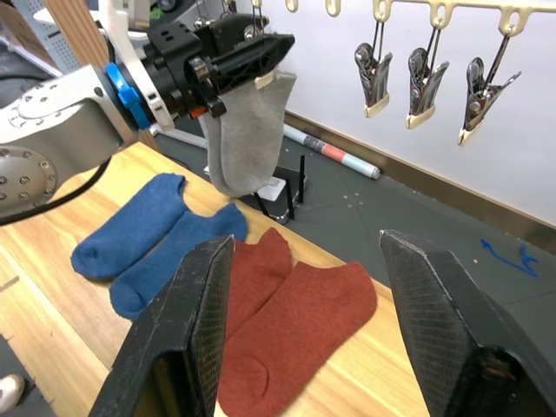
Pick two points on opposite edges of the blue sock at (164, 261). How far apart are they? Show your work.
Real size ≈ 17.7 cm
Opposite edges: (111, 300), (237, 209)
Size in pixels = sqrt((237 - 111)^2 + (300 - 209)^2) = 155 px
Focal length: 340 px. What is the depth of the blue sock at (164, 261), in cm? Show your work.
Distance from the camera = focal length * real size / size in pixels = 340 * 17.7 / 155 = 38.8 cm
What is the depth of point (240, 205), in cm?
45.2
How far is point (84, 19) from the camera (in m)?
0.492
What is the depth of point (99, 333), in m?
0.358
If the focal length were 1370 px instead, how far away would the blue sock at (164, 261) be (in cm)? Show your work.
Distance from the camera = focal length * real size / size in pixels = 1370 * 17.7 / 155 = 156.4 cm
